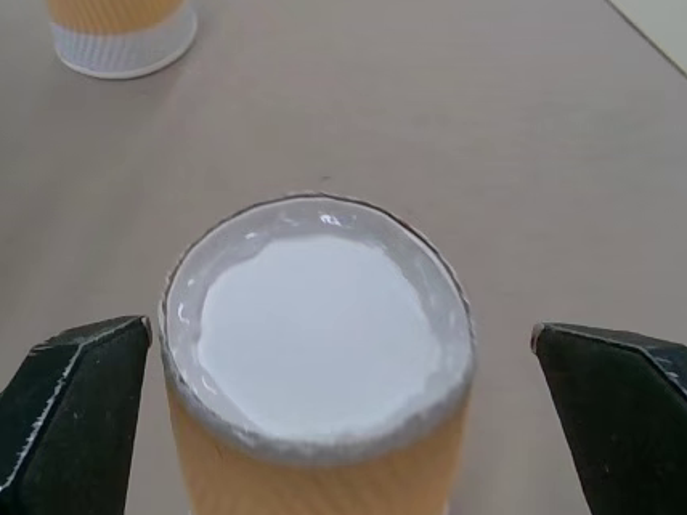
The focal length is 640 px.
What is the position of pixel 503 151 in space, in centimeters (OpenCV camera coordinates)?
(6.2, -4.1, 25.7)

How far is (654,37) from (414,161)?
0.151m

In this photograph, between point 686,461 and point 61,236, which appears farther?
point 61,236

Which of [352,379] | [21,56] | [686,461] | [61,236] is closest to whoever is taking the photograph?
[686,461]

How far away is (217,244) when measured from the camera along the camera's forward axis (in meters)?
0.108

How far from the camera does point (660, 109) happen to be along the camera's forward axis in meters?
0.279

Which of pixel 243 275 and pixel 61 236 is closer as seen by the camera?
pixel 243 275

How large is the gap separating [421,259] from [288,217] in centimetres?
2.4

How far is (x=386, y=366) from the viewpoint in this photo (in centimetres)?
9.4

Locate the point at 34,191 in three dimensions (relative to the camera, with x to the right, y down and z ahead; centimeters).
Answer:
(-11.6, -2.5, 23.4)

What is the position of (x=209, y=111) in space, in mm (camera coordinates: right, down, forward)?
(-57, -61, 270)

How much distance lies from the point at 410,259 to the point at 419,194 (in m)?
0.134

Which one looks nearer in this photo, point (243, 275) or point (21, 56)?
point (243, 275)

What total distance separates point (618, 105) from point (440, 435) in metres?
0.227

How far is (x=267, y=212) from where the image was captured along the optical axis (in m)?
0.113

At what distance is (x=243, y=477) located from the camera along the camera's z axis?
9.5cm

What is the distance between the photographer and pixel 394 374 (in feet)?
0.306

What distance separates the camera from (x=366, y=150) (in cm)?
25.5

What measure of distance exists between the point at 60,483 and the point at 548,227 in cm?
19.8

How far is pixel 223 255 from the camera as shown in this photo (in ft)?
0.350

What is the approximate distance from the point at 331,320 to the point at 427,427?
0.073 ft

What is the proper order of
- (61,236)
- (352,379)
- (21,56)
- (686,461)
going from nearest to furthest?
(686,461)
(352,379)
(61,236)
(21,56)

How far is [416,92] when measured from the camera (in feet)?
0.925
